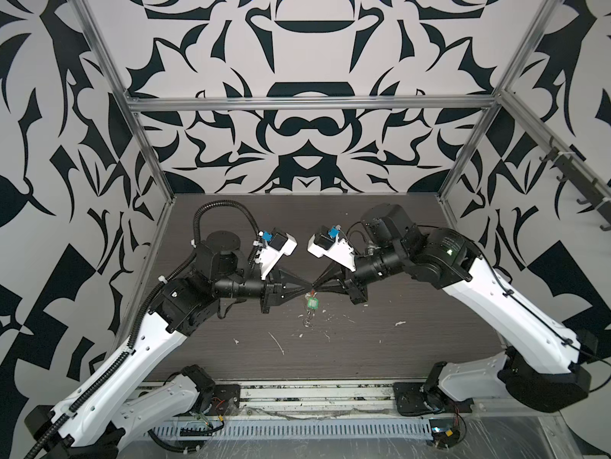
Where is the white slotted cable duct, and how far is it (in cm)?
(280, 428), 71.3 cm
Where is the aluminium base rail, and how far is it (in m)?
(261, 399), 0.763 m
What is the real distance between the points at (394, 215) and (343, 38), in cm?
63.6
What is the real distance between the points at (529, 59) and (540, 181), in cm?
35.7
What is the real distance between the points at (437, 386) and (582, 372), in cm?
31.4
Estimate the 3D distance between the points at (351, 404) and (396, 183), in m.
0.860
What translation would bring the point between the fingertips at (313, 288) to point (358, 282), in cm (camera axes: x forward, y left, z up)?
-6.2, -7.6, 2.4
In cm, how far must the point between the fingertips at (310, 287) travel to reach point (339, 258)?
10.5
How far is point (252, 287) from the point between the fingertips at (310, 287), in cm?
12.1
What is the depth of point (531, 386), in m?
0.422
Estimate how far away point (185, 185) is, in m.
1.233
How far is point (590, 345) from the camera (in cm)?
40.1
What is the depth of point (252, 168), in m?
1.172
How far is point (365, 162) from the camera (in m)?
1.175
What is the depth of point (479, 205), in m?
1.052
